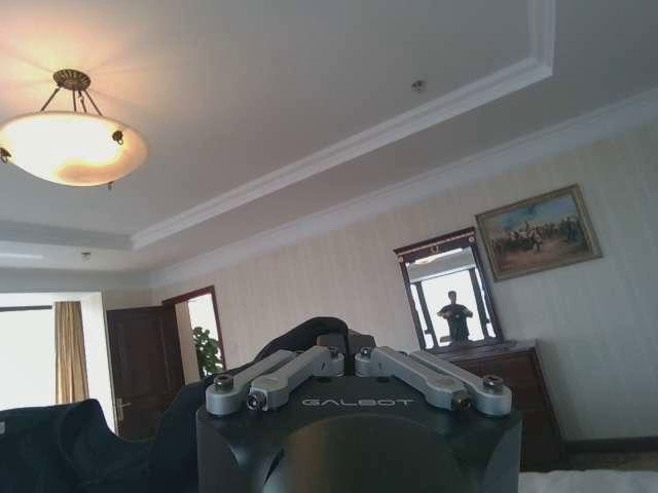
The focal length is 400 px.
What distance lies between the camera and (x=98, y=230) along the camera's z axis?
3.771 metres

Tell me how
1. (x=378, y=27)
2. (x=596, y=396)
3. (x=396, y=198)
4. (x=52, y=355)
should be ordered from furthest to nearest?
(x=52, y=355), (x=396, y=198), (x=596, y=396), (x=378, y=27)

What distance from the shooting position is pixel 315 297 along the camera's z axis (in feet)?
13.779

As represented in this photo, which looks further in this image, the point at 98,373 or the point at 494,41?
the point at 98,373

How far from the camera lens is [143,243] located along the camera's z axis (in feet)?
13.342

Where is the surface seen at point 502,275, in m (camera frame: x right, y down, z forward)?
(1.489, 0.222, 3.342)

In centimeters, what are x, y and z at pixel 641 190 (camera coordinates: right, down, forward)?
(234.4, -43.4, 294.1)

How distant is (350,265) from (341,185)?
34.82 inches

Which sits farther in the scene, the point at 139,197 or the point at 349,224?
the point at 349,224

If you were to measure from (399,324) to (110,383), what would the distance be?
10.589 feet

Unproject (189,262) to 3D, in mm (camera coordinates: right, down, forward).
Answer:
(-1700, 169, 5107)

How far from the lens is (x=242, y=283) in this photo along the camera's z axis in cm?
467.5

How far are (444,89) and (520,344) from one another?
1.957m

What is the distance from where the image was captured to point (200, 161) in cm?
284.9

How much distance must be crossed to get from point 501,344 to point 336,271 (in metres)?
1.659

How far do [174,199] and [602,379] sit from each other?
11.975ft

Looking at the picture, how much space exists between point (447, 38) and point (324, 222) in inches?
93.39

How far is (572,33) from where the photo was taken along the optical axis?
207.3cm

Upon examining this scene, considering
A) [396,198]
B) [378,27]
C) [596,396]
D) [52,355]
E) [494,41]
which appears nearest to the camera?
[378,27]

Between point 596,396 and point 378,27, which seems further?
point 596,396

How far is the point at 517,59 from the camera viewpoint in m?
2.401

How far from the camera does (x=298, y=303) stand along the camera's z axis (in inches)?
168.74

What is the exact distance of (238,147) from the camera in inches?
108.35
